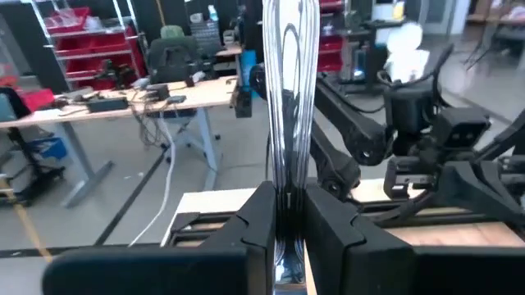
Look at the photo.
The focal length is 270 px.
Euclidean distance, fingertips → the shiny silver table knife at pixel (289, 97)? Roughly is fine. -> About 4cm straight-line.
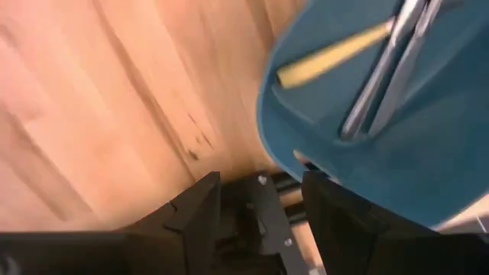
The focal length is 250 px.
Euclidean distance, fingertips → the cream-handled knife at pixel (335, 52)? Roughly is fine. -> About 19cm straight-line.
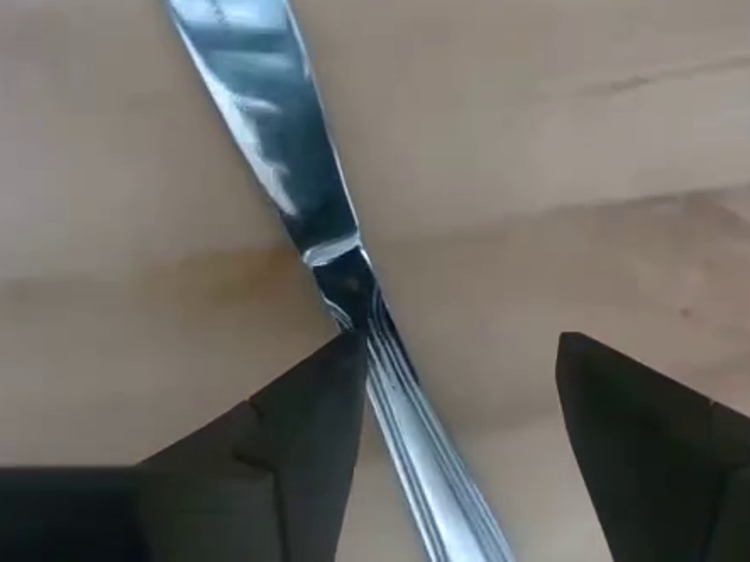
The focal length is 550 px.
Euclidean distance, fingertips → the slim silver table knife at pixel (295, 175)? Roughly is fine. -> About 5cm straight-line.
